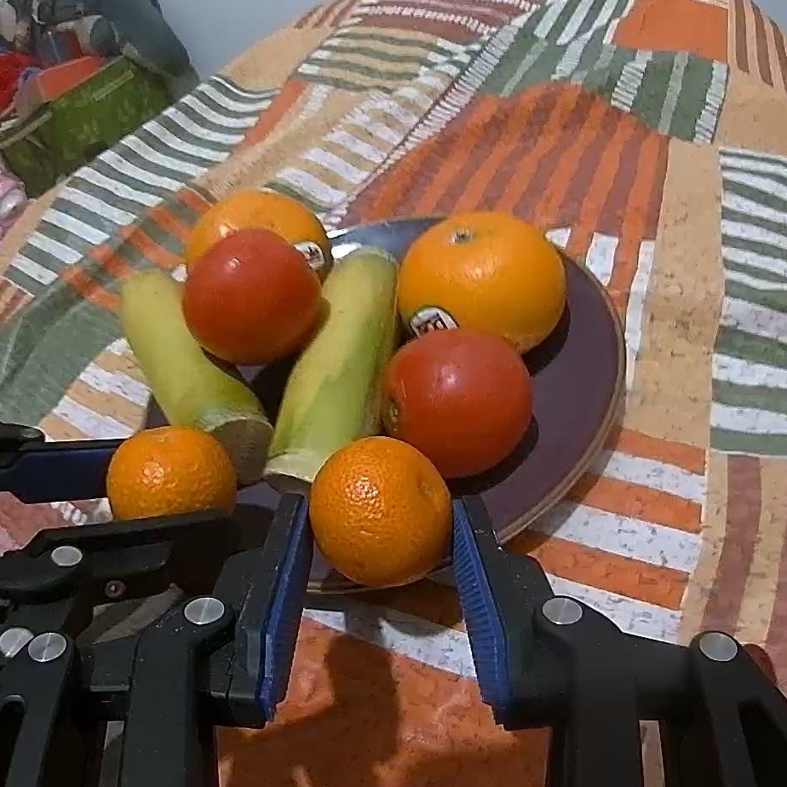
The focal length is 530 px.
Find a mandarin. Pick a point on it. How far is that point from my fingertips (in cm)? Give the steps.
Where the fingertips would meet: pixel (381, 530), depth: about 12.9 cm
Mandarin: pixel (379, 510), depth: about 11.0 cm
Ahead = object depth - fingertip depth = 11.0 - 12.9 = -1.9 cm
Right of the fingertips: about -0.1 cm
Down from the fingertips: about -1.0 cm
Straight-line distance = sqrt(ahead^2 + right^2 + down^2) = sqrt((-1.9)^2 + (-0.1)^2 + (-1.0)^2) = 2.1 cm
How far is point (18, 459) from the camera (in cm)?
12.6
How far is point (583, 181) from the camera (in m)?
0.266
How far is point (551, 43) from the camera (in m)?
0.401
